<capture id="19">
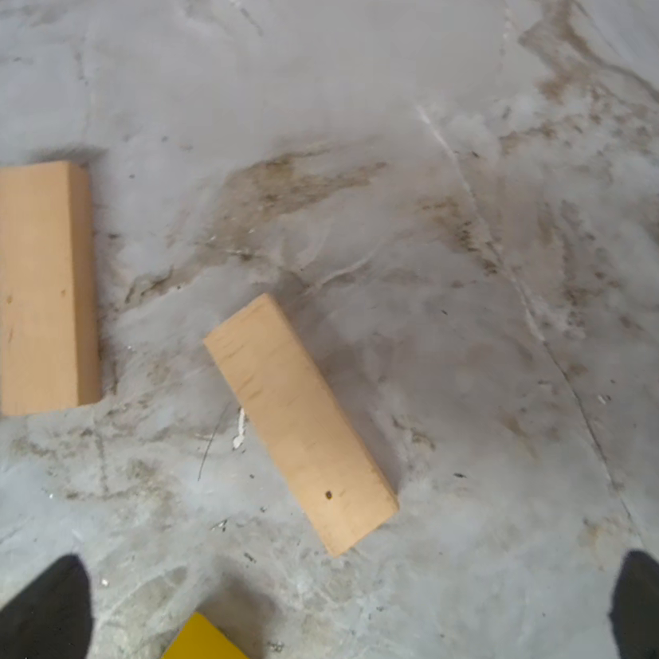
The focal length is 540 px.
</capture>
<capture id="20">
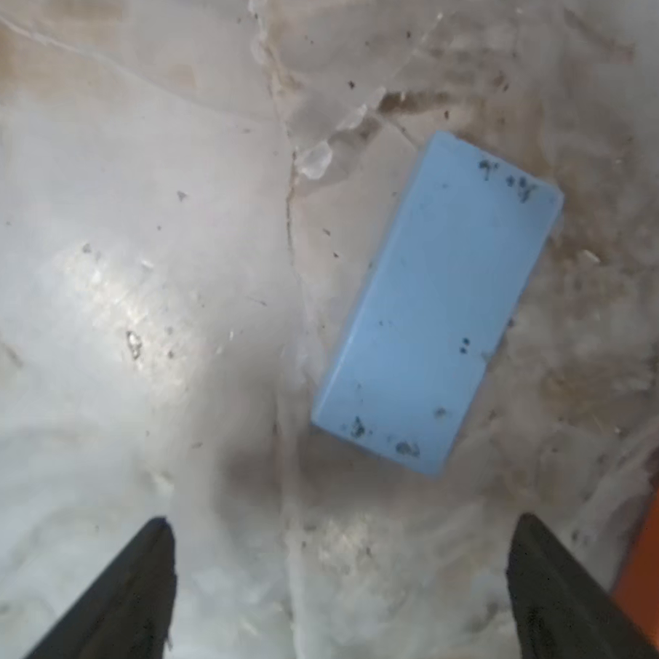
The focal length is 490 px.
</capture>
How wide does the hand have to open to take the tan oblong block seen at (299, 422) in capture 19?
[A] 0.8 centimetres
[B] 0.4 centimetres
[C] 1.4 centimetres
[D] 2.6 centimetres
[D]

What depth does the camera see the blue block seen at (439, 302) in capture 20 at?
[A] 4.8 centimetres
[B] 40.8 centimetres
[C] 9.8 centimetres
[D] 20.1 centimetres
[C]

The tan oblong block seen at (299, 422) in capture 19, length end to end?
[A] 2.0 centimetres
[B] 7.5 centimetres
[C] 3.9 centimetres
[B]

